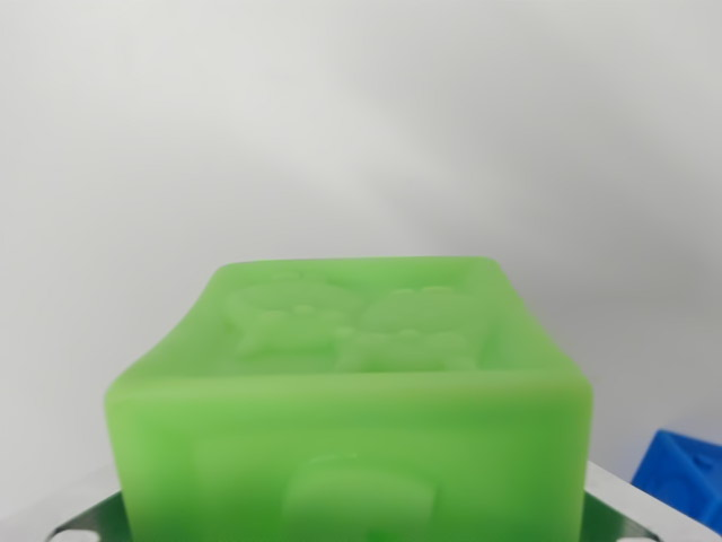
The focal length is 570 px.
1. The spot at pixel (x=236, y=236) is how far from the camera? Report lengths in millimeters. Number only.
258
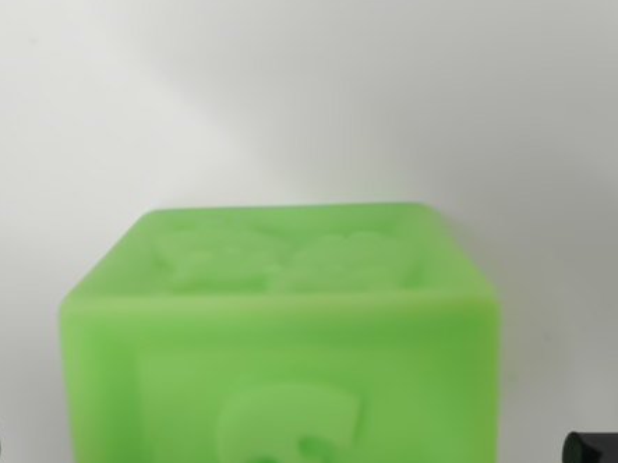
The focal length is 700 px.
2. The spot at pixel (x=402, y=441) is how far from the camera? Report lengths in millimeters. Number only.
90
